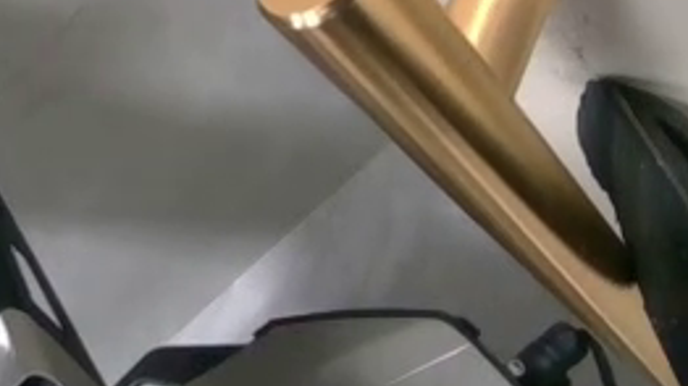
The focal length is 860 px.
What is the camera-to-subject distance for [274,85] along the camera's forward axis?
31.34 inches

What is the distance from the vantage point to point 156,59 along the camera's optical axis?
0.729 m

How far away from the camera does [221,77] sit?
2.524 ft

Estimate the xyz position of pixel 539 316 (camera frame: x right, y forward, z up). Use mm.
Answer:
(167, 813, -107)

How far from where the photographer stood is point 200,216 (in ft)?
2.936

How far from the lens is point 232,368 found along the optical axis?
0.794 meters

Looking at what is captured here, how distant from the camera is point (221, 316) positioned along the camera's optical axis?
3.320 feet

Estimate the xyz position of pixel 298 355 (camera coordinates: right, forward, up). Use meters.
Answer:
(-0.044, 0.785, -0.144)

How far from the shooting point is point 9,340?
48.8 cm

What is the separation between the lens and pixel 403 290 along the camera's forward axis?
88.8 centimetres

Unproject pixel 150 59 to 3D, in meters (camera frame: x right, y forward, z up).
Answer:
(-0.168, 0.728, 0.117)

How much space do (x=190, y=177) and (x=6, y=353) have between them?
0.386 m

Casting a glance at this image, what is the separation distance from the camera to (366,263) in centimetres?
92.2
